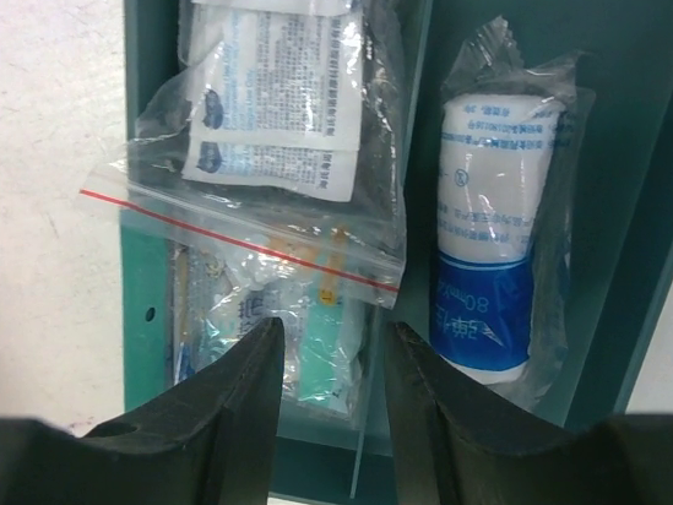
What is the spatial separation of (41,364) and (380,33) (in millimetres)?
186

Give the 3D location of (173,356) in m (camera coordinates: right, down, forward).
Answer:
(-0.055, 0.035, 0.180)

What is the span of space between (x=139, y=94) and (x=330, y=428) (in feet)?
0.45

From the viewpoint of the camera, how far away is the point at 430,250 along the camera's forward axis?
163 mm

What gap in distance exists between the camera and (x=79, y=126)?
181mm

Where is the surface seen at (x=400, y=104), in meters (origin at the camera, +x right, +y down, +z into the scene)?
(0.017, -0.039, 0.143)

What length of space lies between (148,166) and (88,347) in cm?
9.8

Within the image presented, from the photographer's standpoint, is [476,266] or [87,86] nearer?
[476,266]

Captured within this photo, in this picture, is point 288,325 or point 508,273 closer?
point 508,273

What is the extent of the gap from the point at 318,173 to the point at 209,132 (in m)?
0.03

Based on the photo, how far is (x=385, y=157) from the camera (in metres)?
0.15

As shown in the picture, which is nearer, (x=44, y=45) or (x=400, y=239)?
(x=400, y=239)

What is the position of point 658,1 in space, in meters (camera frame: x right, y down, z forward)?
(0.089, -0.069, 0.145)

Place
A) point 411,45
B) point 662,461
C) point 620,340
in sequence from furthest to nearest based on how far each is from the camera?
point 620,340, point 411,45, point 662,461

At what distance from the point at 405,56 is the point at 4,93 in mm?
137

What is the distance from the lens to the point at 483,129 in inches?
5.39

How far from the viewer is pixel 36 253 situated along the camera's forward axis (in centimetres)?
20.0

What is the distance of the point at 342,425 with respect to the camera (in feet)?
0.68

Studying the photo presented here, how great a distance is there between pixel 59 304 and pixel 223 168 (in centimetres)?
10.1

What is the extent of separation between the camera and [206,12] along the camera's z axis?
0.14 m

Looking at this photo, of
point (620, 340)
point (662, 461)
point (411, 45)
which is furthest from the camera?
point (620, 340)

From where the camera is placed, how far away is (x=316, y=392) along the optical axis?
18.5 cm

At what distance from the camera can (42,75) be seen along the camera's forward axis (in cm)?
17.7
